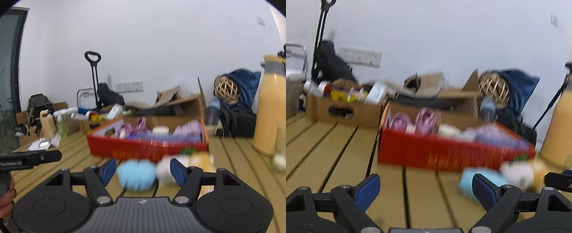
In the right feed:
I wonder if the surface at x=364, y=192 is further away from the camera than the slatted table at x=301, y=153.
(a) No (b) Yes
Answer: (a)
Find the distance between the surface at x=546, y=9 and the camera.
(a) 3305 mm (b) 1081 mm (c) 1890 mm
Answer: (b)
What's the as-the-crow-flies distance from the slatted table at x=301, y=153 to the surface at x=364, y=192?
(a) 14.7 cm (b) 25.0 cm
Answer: (b)
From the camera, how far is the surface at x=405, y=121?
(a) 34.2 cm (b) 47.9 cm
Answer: (b)
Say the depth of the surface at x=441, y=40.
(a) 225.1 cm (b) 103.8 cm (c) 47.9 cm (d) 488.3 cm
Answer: (b)
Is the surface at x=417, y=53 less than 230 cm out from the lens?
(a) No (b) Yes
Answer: (b)
